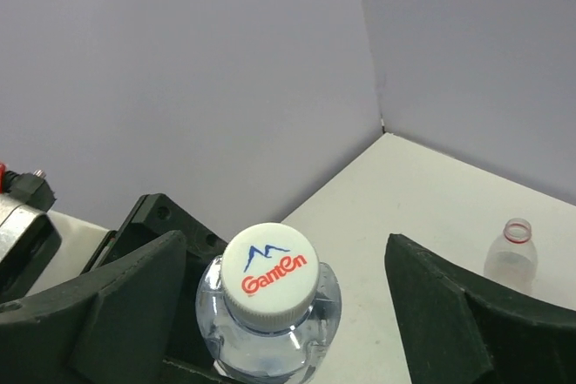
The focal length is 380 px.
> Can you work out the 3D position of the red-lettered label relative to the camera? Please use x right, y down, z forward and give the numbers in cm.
(-1.2, 2.9, 11.7)
